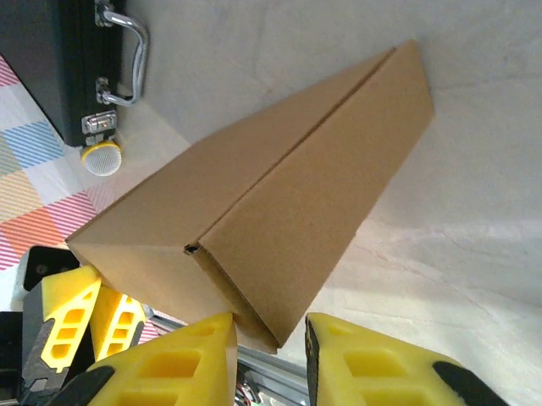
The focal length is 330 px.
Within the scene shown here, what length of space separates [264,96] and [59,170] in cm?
68.8

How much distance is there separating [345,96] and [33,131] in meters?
0.818

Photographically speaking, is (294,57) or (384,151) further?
(294,57)

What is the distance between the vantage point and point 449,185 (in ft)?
0.580

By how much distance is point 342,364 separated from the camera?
0.212 feet

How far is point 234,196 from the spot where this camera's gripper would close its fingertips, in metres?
0.039

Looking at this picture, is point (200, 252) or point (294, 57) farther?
point (294, 57)

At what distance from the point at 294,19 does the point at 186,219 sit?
0.154 m

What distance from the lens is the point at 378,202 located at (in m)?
0.212

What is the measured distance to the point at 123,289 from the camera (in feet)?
0.636

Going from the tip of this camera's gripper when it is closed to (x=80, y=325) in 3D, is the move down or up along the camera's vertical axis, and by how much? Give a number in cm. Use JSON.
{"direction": "down", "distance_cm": 4.2}

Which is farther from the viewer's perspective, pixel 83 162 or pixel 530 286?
pixel 83 162

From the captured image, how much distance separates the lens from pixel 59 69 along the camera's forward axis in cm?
31.6

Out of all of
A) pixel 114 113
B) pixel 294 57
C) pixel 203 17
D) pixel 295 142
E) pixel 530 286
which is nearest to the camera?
pixel 295 142

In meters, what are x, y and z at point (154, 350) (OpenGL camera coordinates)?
(-0.024, -0.031, -0.070)

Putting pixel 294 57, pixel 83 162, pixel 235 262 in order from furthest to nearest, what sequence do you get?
pixel 83 162
pixel 294 57
pixel 235 262

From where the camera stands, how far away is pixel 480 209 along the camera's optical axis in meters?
0.171

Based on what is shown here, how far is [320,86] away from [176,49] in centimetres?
16.6

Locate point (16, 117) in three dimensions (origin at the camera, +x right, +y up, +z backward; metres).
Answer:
(-0.540, 0.188, -0.710)

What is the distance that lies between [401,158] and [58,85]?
346 millimetres

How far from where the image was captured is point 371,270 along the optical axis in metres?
0.242

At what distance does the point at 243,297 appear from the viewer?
0.088 meters

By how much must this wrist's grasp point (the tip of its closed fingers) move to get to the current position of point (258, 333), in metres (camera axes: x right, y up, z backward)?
(-0.004, -0.001, -0.001)

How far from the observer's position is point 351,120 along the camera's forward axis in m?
0.120

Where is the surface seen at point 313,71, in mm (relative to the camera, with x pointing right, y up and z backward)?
(29, 81, -203)

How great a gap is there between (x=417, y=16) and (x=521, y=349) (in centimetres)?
19.1

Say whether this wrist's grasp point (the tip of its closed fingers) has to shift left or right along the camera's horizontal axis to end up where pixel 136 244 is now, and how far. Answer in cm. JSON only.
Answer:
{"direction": "left", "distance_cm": 4.6}
